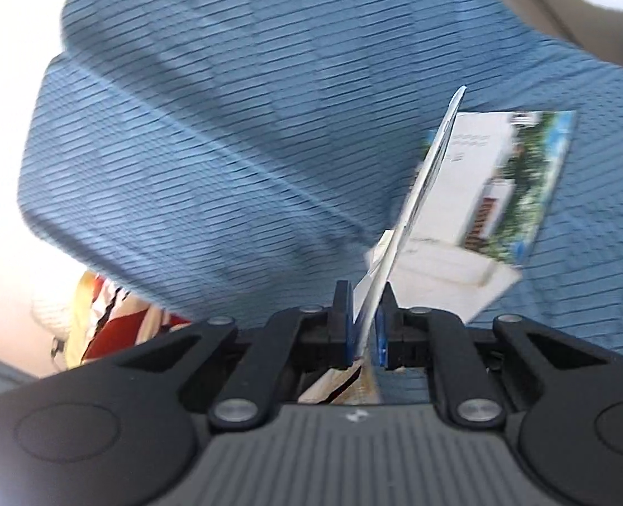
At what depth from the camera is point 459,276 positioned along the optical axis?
39.2 cm

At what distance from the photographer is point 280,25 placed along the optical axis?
39.4 cm

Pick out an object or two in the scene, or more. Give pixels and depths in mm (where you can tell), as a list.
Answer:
- blue cushion (241, 42): 403 mm
- thin leaflet (425, 193)

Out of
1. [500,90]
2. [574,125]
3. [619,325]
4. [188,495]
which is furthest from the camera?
[500,90]

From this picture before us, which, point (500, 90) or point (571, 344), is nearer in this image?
point (571, 344)

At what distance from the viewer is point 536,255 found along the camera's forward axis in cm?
31.7

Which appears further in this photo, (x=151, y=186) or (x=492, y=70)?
(x=151, y=186)

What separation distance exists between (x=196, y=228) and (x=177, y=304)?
7.10 inches

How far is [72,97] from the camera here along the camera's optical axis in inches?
17.78

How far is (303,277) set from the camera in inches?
25.51

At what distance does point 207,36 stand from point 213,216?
256mm

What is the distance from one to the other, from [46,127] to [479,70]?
0.585 metres

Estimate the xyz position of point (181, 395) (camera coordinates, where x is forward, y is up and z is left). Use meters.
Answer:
(0.067, -0.025, 0.023)

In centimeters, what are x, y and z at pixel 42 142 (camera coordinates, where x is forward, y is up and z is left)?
(49.8, 14.4, 39.9)

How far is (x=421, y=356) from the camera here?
0.304 feet

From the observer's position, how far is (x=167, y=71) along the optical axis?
0.416 m

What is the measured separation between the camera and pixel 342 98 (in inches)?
17.71

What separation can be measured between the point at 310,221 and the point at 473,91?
0.275m
